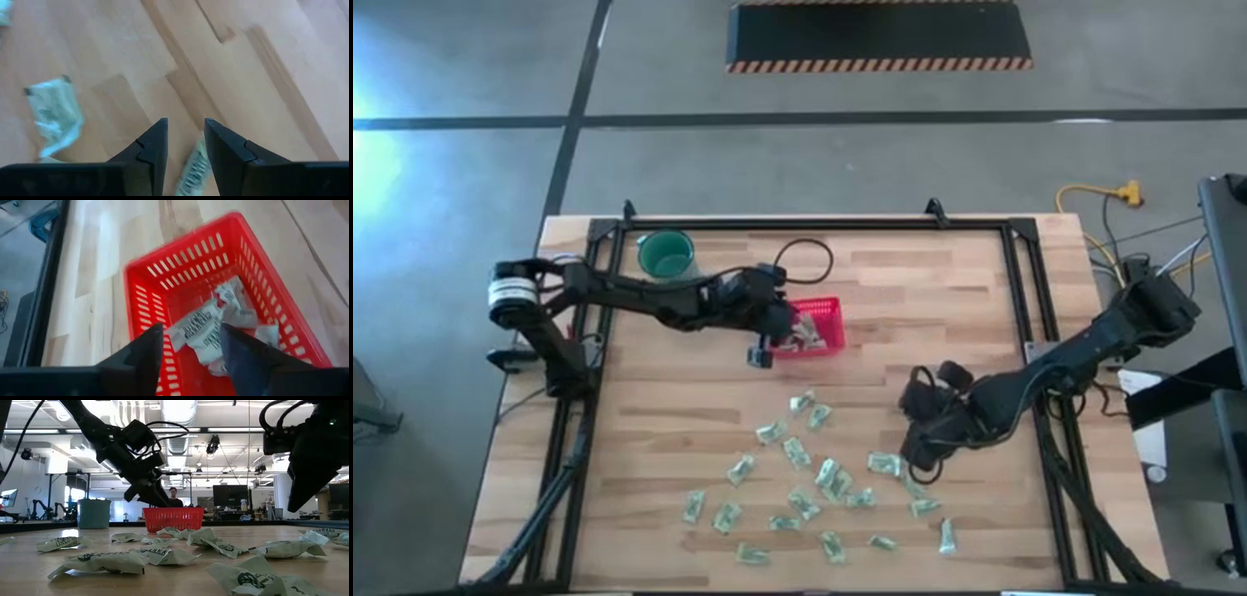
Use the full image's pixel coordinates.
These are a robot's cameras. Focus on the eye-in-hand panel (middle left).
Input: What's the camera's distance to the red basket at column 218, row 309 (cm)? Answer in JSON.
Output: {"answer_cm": 16.1}
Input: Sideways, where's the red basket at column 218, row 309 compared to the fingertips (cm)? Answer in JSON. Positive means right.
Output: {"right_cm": 2.9}
